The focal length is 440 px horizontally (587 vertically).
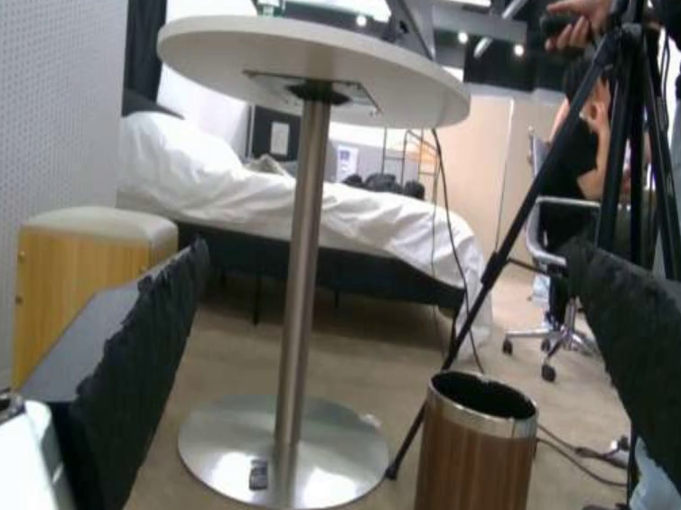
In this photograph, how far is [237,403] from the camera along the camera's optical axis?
1264 mm

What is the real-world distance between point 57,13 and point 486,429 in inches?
46.42

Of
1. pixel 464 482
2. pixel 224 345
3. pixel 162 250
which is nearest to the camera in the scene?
pixel 464 482

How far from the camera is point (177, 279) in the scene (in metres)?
0.10

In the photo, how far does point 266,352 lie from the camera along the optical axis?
1761 millimetres

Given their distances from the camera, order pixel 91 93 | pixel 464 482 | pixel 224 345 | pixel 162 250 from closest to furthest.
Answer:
1. pixel 464 482
2. pixel 162 250
3. pixel 91 93
4. pixel 224 345

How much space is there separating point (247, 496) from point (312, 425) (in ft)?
1.06

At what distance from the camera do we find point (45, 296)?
81.9cm

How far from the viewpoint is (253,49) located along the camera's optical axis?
0.83 metres

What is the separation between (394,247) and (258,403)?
2.987ft

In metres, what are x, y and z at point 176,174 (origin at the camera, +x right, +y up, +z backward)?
(-0.738, 0.274, -2.025)

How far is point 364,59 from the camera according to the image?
78.7 centimetres

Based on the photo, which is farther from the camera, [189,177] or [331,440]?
[189,177]

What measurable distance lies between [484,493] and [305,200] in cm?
59.4

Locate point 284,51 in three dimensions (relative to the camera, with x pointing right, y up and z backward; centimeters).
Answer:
(-9.9, 28.0, -80.9)

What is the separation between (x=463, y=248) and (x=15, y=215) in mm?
1602

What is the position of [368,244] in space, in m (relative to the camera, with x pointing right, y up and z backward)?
(0.136, 0.037, -2.002)

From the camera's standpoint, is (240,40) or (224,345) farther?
(224,345)

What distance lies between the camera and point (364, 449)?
113.4 cm

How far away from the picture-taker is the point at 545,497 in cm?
100.5

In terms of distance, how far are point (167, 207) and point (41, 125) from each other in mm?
981

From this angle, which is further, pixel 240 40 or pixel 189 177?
pixel 189 177

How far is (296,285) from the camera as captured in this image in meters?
1.06
